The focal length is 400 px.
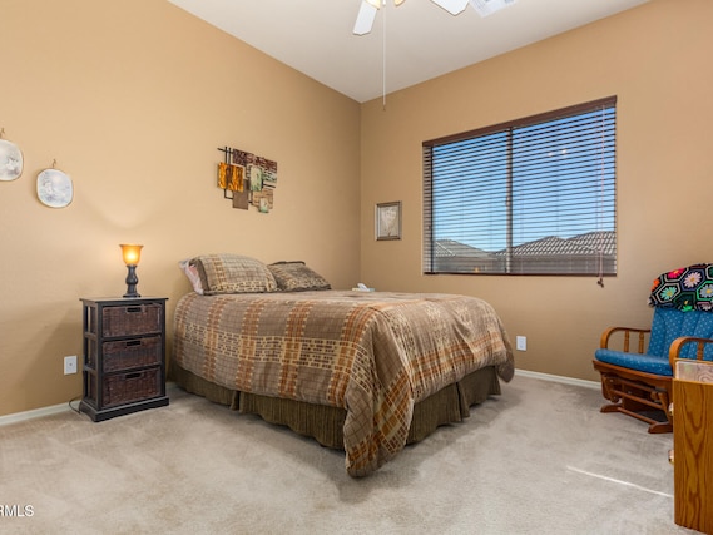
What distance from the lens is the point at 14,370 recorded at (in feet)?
7.91

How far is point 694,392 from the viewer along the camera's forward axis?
54.0 inches

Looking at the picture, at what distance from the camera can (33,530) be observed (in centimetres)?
138

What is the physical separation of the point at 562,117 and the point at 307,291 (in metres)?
2.74

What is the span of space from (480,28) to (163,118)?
2774mm

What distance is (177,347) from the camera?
3041 mm

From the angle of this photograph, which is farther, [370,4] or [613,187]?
[613,187]

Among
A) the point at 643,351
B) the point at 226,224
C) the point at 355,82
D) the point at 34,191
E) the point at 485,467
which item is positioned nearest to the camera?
the point at 485,467

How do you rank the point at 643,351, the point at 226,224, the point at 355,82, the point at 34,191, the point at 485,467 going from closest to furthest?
the point at 485,467, the point at 34,191, the point at 643,351, the point at 226,224, the point at 355,82

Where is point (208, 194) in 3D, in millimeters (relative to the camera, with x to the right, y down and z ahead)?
(-1301, -637, 3467)

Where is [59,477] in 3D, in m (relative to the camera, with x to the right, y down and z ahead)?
(-1.31, 0.93, 1.72)

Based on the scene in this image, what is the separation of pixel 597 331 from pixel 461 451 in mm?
1989

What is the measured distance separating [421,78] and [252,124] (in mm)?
1925

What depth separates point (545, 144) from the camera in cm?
370

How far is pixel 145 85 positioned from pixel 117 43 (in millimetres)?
314

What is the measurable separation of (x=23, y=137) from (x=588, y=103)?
13.8 feet

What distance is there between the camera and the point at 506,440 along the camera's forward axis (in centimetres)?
222

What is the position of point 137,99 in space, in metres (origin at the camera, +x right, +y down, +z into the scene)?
(-1.67, -1.28, 2.99)

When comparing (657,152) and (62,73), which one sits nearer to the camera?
(62,73)

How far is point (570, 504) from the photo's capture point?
161 cm

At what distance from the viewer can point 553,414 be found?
105 inches

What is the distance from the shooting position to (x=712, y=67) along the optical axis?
114 inches

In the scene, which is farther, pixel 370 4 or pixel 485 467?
pixel 370 4
